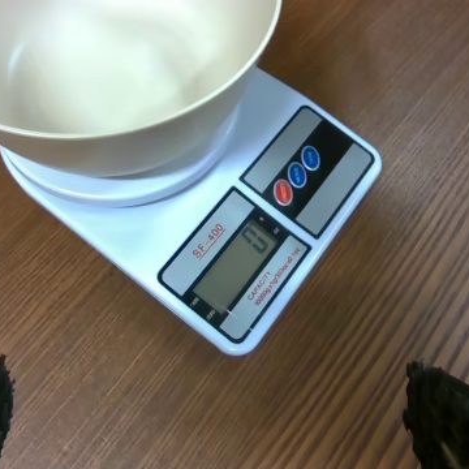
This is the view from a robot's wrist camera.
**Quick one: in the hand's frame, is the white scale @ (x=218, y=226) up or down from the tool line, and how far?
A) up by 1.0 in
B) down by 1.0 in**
B

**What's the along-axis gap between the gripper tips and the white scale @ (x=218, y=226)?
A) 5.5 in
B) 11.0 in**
A

